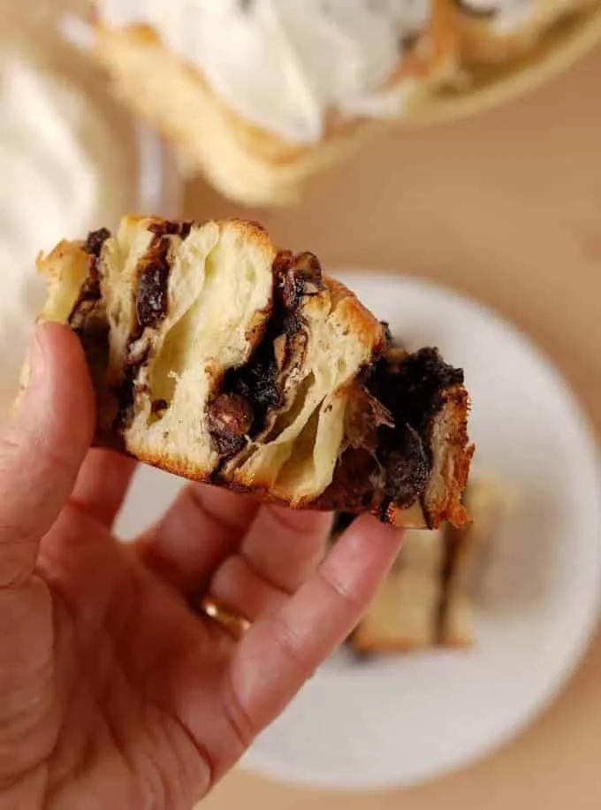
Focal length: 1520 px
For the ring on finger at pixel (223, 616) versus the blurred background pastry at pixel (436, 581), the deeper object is the blurred background pastry.
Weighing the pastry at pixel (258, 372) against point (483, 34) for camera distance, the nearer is the pastry at pixel (258, 372).
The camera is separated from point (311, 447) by 319 millimetres.
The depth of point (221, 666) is 379 millimetres.
